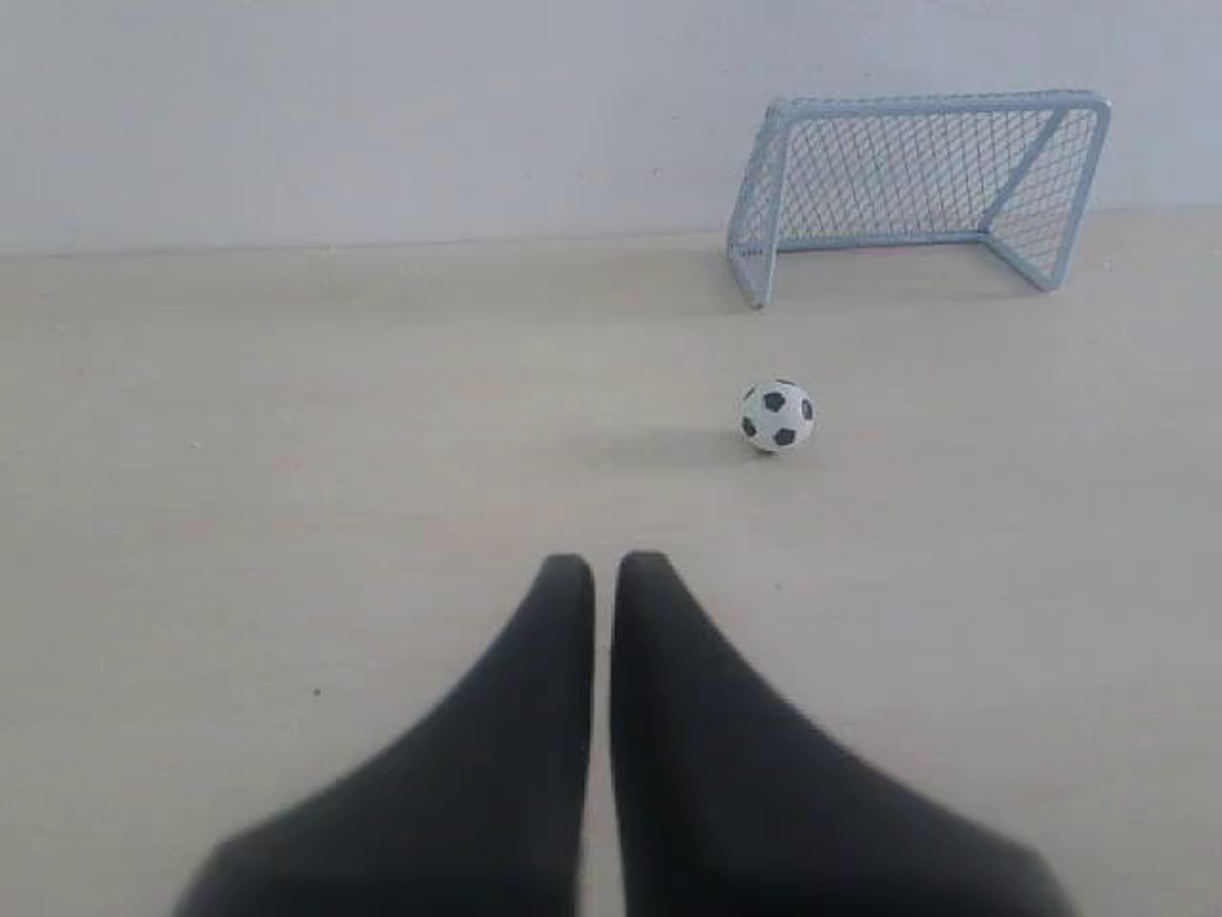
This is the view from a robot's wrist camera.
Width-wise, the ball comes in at 0.035 meters.
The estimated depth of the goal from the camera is 0.678 meters.
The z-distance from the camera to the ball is 0.440 meters.
